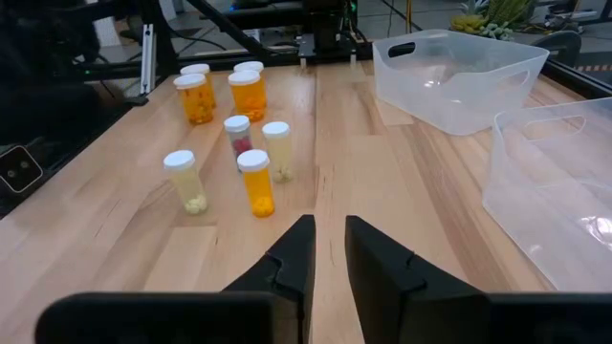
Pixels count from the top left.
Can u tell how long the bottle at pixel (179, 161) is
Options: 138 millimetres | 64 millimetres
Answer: 64 millimetres
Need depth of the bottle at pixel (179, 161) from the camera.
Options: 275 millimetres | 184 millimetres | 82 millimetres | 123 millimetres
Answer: 275 millimetres
